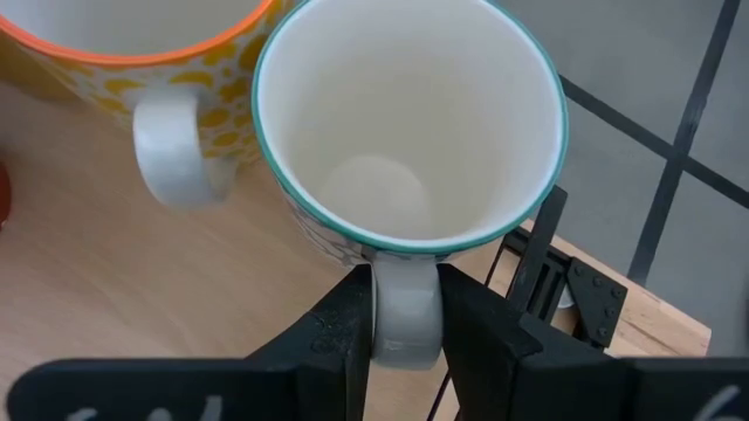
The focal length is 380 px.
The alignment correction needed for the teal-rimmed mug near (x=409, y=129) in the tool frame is 0.4 centimeters to the right and 3.5 centimeters up.
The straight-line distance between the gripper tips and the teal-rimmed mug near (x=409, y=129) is 6.5 centimeters.
